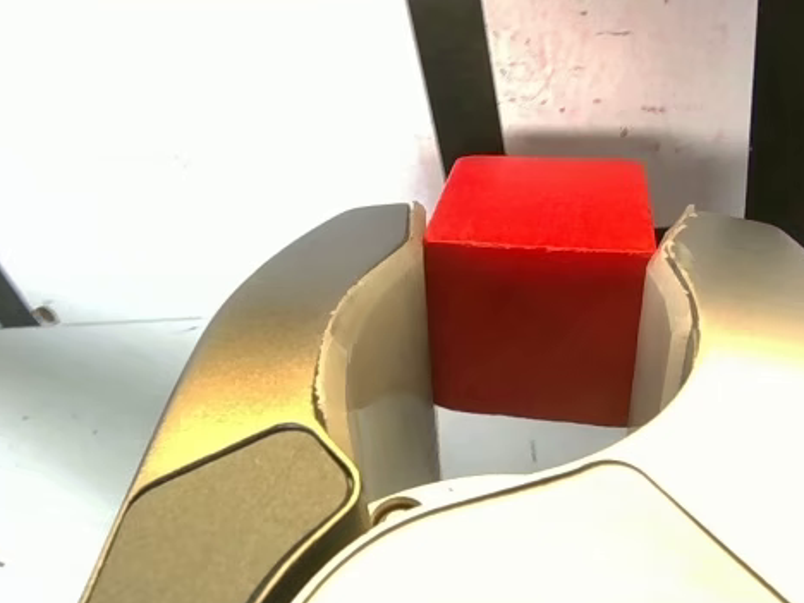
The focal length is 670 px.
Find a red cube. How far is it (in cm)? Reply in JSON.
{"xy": [538, 286], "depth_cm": 11.1}
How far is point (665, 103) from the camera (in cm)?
16.6
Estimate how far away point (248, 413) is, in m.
0.077
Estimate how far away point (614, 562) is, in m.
0.055
